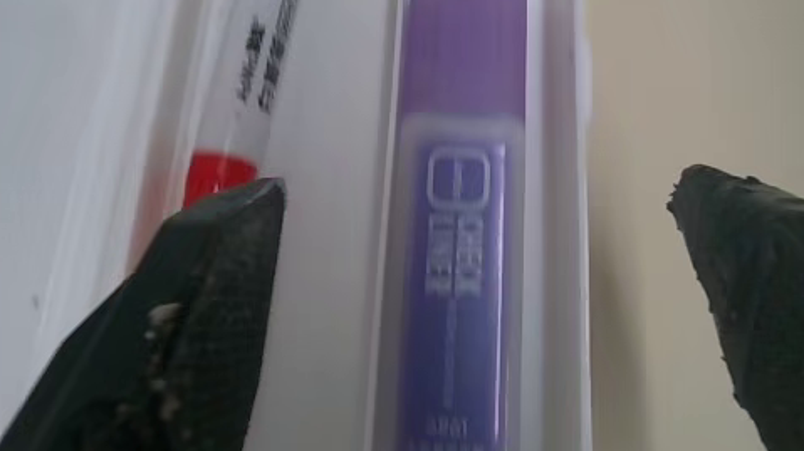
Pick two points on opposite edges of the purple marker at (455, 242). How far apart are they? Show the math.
Physical size ≈ 2.5 cm
Opposite edges: (391, 242), (521, 244)
Apparent size = sqrt((521 - 391)^2 + (244 - 242)^2) = 130 px
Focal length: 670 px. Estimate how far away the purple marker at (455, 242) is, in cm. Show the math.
Depth = focal length * physical size / apparent size = 670 * 2.5 / 130 = 12.9 cm
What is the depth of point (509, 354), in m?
0.120
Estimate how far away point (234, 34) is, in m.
0.143
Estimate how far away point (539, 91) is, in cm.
15.2
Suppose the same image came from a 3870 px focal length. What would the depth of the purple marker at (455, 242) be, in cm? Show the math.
Depth = focal length * physical size / apparent size = 3870 * 2.5 / 130 = 74.4 cm
